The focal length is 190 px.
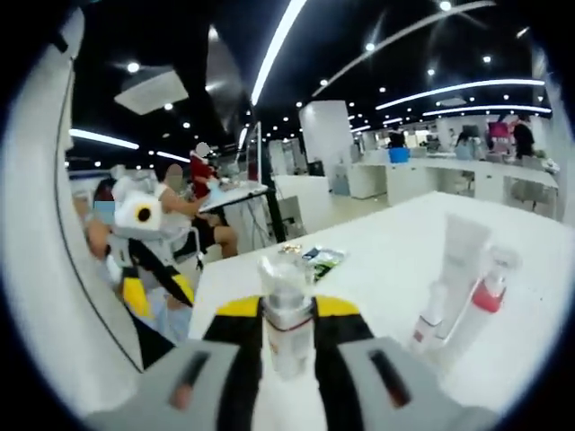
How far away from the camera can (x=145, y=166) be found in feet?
13.90

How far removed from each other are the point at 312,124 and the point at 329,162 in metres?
1.11

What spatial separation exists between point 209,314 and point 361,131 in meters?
6.05

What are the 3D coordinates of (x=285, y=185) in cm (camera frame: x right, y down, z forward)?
(-4.0, -31.9, 208.2)

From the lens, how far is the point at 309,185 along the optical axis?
212.1 centimetres

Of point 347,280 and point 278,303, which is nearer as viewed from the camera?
point 278,303

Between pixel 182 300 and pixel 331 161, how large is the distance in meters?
4.73

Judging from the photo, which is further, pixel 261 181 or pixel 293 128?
pixel 293 128

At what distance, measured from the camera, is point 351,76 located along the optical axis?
125.46 inches

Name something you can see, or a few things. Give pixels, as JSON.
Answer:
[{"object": "clear-capped bottle", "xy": [287, 310]}, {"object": "tube", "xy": [460, 262]}]

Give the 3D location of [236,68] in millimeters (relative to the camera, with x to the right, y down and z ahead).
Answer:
(-165, -461, 449)

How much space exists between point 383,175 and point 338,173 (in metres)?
1.11

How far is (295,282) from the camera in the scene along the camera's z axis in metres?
0.10

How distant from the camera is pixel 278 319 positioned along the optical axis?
3.84 inches

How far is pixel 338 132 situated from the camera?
4.45m

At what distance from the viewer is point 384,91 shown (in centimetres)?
385.9

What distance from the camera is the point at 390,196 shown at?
109.62 inches

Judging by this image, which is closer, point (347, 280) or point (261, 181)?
point (347, 280)
